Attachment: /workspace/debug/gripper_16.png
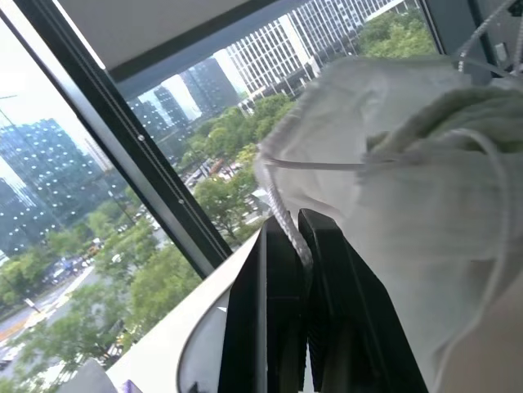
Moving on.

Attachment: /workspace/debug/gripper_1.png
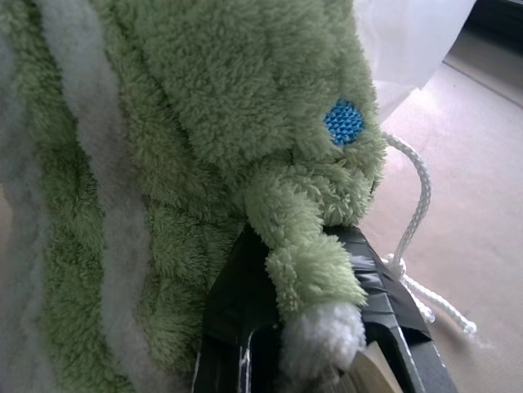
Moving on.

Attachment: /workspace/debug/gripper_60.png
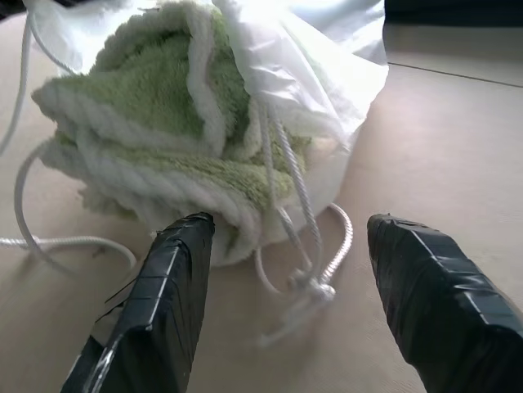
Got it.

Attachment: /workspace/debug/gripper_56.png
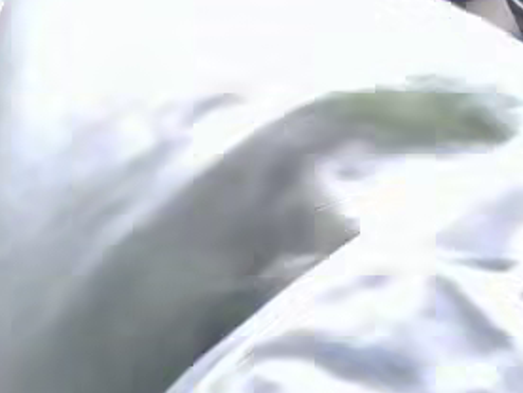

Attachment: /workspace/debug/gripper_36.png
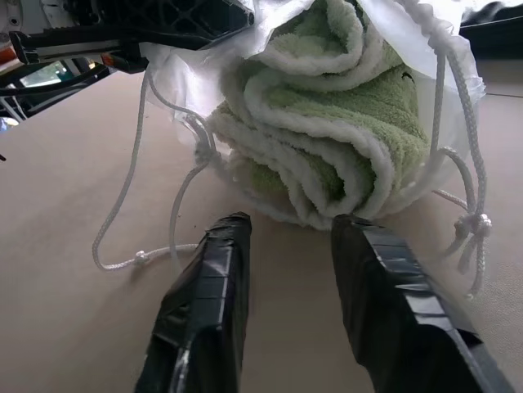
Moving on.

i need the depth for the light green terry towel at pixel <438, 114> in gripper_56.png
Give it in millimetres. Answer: About 78 millimetres.
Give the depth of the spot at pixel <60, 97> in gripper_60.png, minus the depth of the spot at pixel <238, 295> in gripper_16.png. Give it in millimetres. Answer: 50 millimetres.
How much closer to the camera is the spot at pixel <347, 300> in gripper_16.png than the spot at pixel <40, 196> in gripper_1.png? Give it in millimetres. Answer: 21 millimetres.
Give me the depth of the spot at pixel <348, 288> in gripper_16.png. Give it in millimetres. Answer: About 66 millimetres.
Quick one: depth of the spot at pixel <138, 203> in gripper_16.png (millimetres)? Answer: About 954 millimetres.
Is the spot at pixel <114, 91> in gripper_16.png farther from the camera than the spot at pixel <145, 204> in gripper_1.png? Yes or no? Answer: Yes.
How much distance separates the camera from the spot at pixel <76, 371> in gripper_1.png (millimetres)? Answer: About 77 millimetres.
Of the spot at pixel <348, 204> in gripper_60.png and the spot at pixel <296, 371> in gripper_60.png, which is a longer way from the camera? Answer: The spot at pixel <348, 204> in gripper_60.png.
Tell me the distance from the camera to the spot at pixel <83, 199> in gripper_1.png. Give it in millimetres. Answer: About 80 millimetres.
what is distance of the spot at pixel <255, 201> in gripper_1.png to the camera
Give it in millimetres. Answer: About 68 millimetres.
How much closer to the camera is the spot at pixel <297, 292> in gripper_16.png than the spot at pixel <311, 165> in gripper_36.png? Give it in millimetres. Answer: 76 millimetres.
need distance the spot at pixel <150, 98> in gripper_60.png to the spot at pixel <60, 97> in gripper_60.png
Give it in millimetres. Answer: About 33 millimetres.
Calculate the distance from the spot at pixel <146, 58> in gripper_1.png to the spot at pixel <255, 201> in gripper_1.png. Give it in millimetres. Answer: About 36 millimetres.
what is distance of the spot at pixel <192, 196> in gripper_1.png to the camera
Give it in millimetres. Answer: About 78 millimetres.
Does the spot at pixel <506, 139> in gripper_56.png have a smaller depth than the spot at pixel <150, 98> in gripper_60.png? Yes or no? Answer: Yes.
